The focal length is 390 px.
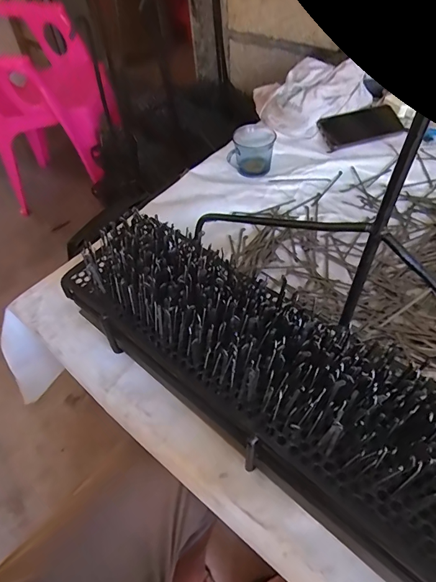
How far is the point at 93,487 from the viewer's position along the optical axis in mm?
449

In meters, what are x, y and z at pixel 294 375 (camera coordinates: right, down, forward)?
(0.065, 0.072, 0.333)

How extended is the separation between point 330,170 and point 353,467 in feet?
1.83

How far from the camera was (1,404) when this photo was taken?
1.13 m

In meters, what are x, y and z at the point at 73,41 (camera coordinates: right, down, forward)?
(-0.600, -1.036, 1.624)

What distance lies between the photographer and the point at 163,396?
0.44 metres

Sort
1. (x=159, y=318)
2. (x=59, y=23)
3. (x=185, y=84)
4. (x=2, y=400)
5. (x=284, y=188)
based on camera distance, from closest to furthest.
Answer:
(x=159, y=318), (x=284, y=188), (x=2, y=400), (x=185, y=84), (x=59, y=23)

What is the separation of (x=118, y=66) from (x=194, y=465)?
108.2 centimetres

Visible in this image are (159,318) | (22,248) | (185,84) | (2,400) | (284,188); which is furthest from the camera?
(22,248)

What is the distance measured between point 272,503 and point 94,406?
0.83m

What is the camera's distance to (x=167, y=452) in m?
0.41

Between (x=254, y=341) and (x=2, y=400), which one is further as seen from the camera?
(x=2, y=400)

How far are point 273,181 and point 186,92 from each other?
2.447 ft

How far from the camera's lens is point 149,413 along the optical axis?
436mm

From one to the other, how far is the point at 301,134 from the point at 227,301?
1.852 ft

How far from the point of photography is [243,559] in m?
0.81

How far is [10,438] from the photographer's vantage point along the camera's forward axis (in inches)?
41.20

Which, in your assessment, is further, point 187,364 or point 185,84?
point 185,84

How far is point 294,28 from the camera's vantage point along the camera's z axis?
47.41 inches

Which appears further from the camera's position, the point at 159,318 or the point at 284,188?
the point at 284,188

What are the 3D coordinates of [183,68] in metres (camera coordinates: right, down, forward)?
(-0.109, -0.701, 1.230)

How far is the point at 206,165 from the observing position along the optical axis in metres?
0.77

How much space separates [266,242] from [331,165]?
0.804ft
